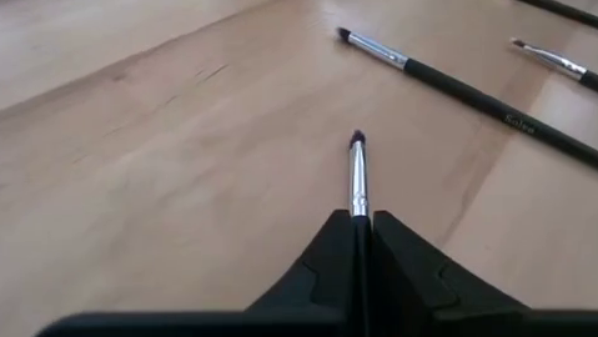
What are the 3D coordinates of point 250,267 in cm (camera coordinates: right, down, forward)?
(-1.3, 2.7, 11.1)

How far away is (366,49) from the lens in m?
0.19

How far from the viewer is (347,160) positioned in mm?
142

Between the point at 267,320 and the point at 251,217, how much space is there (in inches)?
3.45

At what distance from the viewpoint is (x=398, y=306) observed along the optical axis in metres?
0.07

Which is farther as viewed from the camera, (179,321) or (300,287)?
(300,287)

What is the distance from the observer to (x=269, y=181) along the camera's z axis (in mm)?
132

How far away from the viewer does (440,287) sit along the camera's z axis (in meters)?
0.07

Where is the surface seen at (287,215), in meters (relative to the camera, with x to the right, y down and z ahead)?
(-0.003, 0.014, 0.124)

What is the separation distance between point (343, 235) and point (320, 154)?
58 millimetres

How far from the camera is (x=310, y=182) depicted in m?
0.13

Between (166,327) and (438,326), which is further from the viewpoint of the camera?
(438,326)

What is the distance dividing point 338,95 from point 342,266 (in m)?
0.11

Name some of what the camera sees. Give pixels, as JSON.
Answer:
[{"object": "thin dark makeup brush", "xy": [358, 172]}, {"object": "silver ferrule", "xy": [358, 202]}]

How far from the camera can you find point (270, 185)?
131 mm

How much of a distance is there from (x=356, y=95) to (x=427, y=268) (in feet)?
0.36

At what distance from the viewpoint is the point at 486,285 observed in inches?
2.59
